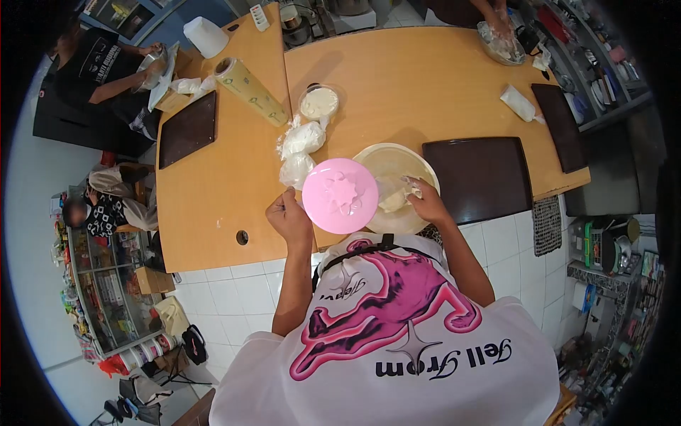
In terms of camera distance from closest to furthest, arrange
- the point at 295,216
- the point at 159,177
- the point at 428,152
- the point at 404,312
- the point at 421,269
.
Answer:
the point at 404,312 → the point at 421,269 → the point at 295,216 → the point at 428,152 → the point at 159,177

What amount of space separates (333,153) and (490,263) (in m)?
1.293

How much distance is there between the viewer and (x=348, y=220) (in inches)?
13.06

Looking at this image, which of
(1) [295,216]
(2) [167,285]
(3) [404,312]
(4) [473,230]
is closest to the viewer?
(3) [404,312]

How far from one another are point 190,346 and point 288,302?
1.999 meters

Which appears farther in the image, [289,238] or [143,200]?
[143,200]

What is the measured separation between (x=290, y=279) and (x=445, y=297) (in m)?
0.251

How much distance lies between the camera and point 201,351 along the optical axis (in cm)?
142.2

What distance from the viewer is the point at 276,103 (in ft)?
1.716

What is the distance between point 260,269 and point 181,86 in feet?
3.979

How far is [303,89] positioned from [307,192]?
48.0 cm

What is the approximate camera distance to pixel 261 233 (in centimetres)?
63.4

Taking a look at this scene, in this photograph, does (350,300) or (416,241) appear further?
(416,241)

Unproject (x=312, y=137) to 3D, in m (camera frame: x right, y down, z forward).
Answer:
(-0.076, -0.207, 0.557)

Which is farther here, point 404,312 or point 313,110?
point 313,110

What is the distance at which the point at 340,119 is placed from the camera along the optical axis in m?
0.608

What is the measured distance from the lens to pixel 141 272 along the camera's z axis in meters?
1.197

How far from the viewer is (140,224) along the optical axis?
1054 millimetres

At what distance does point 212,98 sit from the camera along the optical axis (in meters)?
0.674

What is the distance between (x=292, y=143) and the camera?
1.873 ft

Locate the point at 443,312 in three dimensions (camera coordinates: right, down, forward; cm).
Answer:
(12.1, 11.5, 22.0)

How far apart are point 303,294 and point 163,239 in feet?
2.556

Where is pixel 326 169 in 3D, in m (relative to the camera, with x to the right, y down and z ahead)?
(-0.023, -0.070, 0.338)
